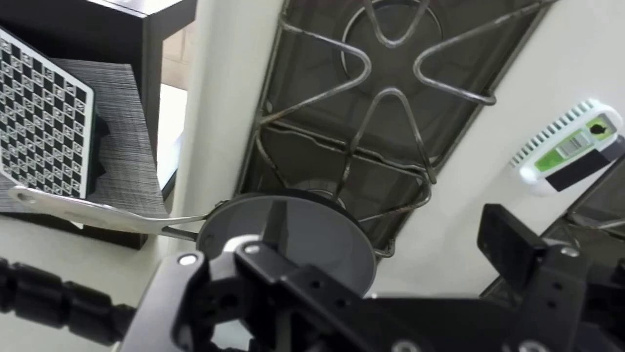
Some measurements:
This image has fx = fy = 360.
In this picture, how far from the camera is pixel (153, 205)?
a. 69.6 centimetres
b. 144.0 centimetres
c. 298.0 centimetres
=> a.
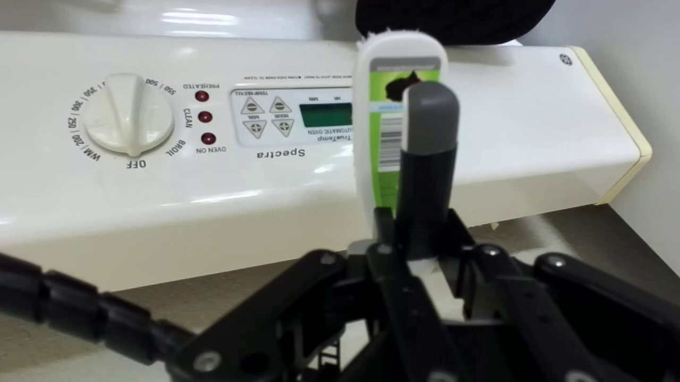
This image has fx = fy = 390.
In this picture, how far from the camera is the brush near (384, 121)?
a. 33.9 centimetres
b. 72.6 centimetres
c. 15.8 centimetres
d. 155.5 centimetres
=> c.
